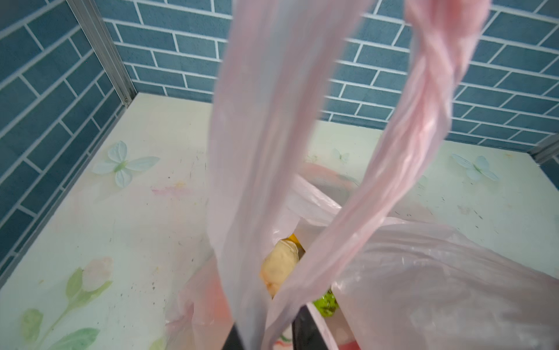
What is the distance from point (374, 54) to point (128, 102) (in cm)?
63.8

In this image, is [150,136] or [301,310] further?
[150,136]

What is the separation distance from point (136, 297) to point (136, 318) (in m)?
0.027

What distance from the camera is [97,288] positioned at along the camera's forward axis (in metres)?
0.287

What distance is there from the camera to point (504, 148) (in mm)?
609

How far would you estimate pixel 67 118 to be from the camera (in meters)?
0.400

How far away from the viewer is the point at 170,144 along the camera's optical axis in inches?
17.44

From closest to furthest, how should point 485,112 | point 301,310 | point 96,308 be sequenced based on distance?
point 301,310 < point 96,308 < point 485,112

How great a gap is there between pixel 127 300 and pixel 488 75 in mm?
834

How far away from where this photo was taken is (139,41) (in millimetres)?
450

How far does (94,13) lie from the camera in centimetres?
40.7

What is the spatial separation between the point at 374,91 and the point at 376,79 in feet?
0.097

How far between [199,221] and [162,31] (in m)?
0.401

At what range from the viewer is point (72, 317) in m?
0.267

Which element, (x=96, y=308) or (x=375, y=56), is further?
(x=375, y=56)

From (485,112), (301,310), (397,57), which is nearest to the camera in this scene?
(301,310)

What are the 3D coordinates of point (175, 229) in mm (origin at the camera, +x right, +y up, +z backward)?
(-170, -64, -346)

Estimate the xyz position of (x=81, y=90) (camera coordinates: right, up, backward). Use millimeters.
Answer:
(-412, 203, -422)

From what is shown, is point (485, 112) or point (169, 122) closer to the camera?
point (169, 122)

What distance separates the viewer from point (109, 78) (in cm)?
48.9

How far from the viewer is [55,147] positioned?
15.05 inches

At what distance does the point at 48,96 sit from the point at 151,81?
0.217 m

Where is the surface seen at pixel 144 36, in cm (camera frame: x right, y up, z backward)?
(-28.7, 32.5, -44.2)
